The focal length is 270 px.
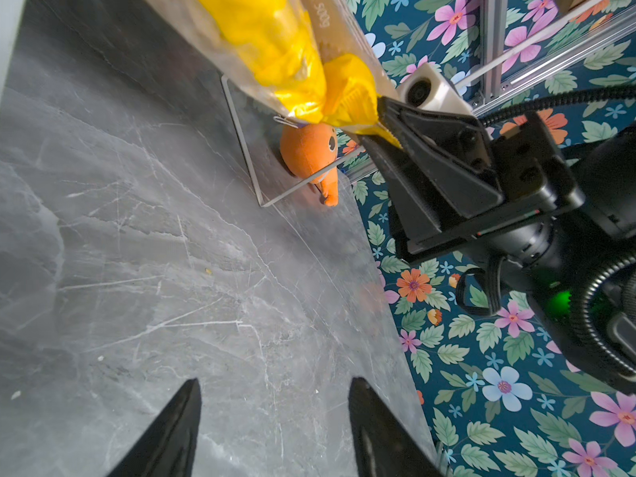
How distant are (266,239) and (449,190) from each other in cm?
24.3

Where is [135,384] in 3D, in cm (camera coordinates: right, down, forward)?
(-12.3, 9.2, 16.2)

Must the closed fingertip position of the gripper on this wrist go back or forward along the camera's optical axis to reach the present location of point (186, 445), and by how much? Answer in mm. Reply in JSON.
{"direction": "back", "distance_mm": 19}

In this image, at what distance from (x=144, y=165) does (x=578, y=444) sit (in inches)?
35.35

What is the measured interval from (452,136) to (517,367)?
2.288ft

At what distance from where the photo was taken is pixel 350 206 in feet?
2.532

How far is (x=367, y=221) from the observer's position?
893mm

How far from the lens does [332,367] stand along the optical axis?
0.388 m

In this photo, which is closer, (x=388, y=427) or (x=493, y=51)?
(x=388, y=427)

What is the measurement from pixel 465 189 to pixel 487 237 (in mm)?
38

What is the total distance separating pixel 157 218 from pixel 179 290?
6.3 cm

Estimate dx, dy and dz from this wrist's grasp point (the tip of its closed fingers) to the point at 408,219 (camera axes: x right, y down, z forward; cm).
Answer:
(7.1, -6.3, 8.8)

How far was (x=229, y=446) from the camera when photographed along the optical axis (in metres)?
0.207

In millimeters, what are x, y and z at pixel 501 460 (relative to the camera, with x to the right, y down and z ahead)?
(404, 465, 662)

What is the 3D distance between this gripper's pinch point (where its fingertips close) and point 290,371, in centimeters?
23.3

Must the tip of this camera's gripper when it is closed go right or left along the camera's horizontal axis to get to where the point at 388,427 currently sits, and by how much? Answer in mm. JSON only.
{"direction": "right", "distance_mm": 33}

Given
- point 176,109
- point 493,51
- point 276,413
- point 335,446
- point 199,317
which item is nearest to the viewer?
point 199,317

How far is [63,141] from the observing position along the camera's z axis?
0.560ft

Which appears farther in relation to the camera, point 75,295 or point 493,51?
point 493,51

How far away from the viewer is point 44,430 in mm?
117

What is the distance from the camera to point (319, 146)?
433mm

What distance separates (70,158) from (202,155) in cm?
14.1

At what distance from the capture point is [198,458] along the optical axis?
0.597 ft

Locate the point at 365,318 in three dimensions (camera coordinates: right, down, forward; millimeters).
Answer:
(91, 155, 566)

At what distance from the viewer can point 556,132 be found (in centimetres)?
70.9

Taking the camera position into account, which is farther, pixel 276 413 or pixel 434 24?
pixel 434 24

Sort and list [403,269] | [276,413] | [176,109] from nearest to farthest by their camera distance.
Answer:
1. [276,413]
2. [176,109]
3. [403,269]
